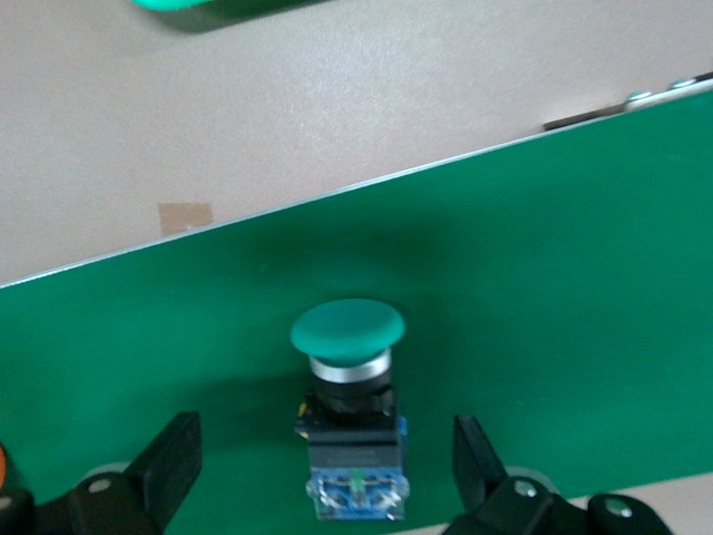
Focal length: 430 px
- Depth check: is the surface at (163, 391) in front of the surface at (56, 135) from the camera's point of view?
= yes
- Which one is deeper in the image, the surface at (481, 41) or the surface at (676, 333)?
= surface at (481, 41)
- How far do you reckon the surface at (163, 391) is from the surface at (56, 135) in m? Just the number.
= 0.149
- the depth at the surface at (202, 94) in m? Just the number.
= 0.213
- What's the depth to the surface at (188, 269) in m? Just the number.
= 0.163
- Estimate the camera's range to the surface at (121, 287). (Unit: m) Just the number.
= 0.166
